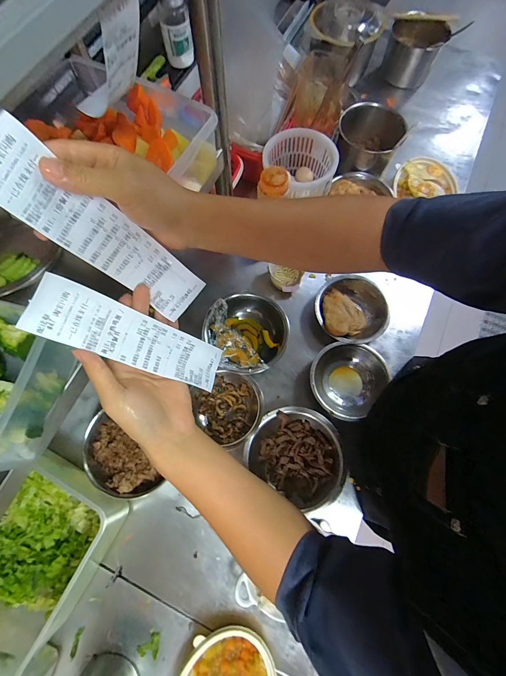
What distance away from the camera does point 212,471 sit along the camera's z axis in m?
0.312

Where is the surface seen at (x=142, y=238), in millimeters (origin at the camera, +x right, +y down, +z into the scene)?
(-105, -94, 283)

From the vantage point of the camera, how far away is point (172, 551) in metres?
0.584

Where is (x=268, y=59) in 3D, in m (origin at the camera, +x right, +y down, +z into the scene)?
(0.036, -0.660, 0.710)

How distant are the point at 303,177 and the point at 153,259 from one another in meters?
0.652

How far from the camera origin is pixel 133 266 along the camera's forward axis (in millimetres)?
294

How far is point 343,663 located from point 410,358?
0.578m

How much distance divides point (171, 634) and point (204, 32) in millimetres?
939

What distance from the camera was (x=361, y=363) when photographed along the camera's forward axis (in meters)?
0.654

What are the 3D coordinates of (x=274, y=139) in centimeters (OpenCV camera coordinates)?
(5.1, -48.3, 72.8)

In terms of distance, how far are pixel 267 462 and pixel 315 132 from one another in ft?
2.515

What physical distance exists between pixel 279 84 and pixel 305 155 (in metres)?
0.173

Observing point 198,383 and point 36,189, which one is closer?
point 36,189

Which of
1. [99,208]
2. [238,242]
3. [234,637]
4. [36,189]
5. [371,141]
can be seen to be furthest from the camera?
[371,141]

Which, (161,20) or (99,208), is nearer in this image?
(99,208)

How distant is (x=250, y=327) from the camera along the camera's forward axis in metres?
0.719

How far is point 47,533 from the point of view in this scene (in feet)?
1.887

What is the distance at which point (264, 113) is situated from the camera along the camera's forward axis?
696 mm

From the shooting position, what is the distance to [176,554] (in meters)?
0.582

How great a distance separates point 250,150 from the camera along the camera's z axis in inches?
29.52

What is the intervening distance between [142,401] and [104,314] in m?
0.090

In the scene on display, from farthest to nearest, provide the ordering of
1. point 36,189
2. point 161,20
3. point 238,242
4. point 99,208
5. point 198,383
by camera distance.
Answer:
point 161,20, point 198,383, point 238,242, point 99,208, point 36,189

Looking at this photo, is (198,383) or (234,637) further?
(234,637)
